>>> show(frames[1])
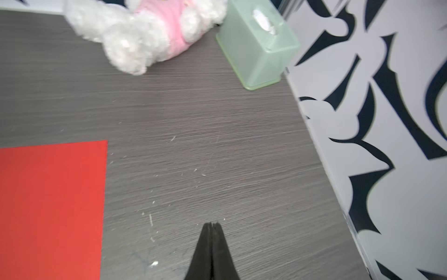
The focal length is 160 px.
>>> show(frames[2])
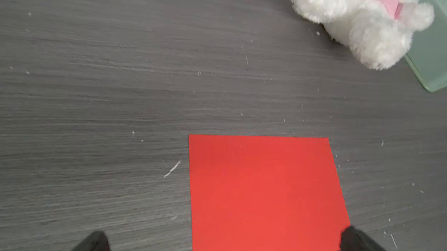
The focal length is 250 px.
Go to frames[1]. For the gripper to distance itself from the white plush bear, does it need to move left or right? Right.
